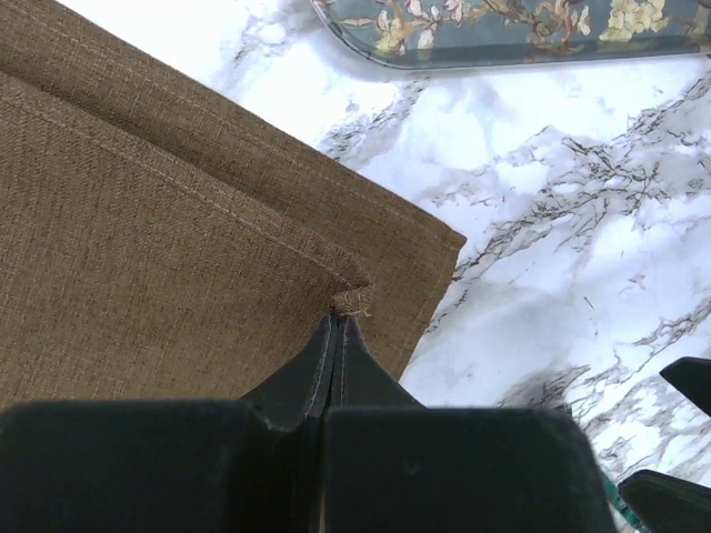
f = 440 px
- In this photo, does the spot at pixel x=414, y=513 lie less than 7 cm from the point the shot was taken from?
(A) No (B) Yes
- (B) Yes
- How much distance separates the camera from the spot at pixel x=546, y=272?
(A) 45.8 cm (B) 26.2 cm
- (B) 26.2 cm
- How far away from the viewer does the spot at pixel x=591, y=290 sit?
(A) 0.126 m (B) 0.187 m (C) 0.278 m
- (C) 0.278 m
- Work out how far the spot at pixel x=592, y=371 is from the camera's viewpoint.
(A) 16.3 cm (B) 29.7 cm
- (B) 29.7 cm
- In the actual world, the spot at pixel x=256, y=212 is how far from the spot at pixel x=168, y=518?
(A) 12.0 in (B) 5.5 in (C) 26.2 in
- (B) 5.5 in
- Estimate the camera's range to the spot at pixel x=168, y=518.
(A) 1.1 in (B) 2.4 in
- (A) 1.1 in
